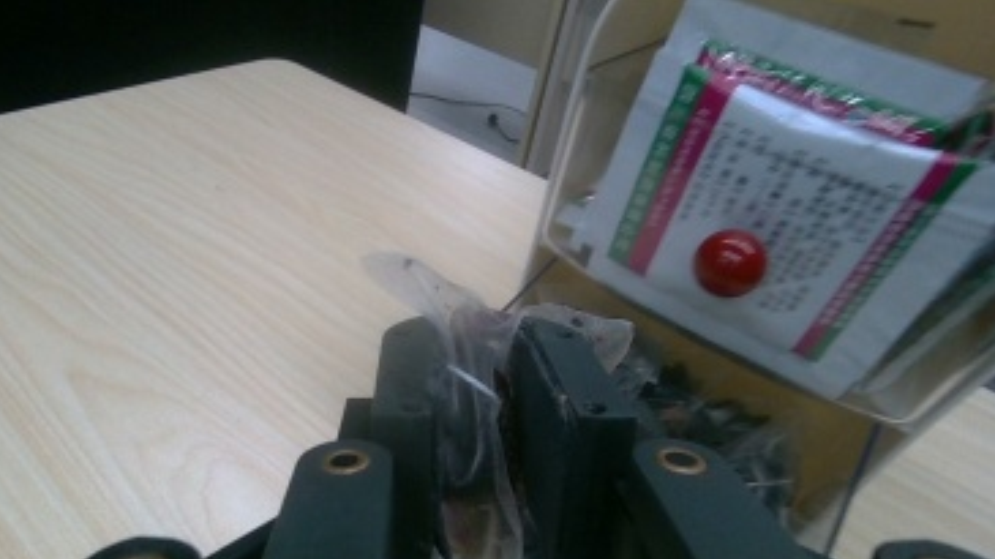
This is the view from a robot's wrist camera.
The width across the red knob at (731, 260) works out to 0.017 m.
